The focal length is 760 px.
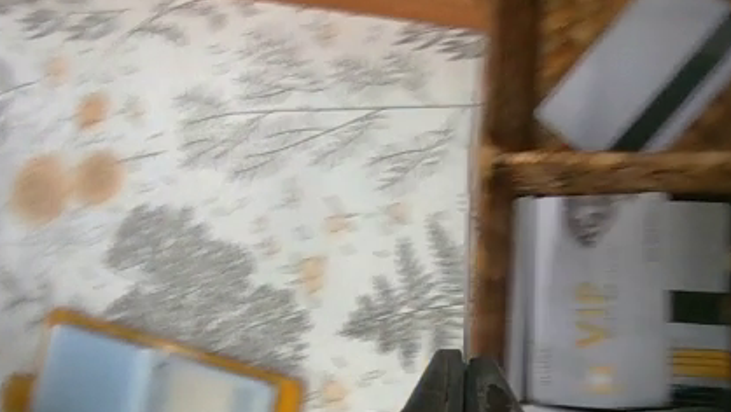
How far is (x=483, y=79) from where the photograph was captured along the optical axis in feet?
0.889

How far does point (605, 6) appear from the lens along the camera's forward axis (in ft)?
1.075

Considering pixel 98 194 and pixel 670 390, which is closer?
pixel 670 390

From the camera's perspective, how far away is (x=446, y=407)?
0.349 feet

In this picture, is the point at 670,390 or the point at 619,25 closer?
the point at 670,390

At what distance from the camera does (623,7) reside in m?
0.324

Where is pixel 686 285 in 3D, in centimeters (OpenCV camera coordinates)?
(12.5, 3.0, 27.9)

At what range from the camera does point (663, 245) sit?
0.285 m

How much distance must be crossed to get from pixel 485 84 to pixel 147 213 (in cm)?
21.8

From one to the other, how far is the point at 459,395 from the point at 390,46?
280 millimetres

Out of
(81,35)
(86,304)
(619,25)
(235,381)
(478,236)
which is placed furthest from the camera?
(81,35)

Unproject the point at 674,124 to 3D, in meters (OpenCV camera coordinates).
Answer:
(0.129, -0.035, 0.307)

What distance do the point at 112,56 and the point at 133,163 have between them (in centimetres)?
6.3

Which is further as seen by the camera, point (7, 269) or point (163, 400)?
point (7, 269)

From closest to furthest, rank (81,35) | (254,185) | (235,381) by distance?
(235,381) < (254,185) < (81,35)

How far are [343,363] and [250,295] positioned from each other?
6.1cm

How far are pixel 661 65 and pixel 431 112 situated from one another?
4.17 inches

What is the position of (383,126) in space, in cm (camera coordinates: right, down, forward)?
(1.0, -3.7, 36.8)

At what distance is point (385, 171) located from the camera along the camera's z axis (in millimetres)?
363

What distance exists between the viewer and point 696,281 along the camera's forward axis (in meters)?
0.278

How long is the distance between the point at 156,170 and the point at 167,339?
89 millimetres

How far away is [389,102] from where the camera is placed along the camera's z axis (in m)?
0.369

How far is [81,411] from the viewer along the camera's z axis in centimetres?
40.0
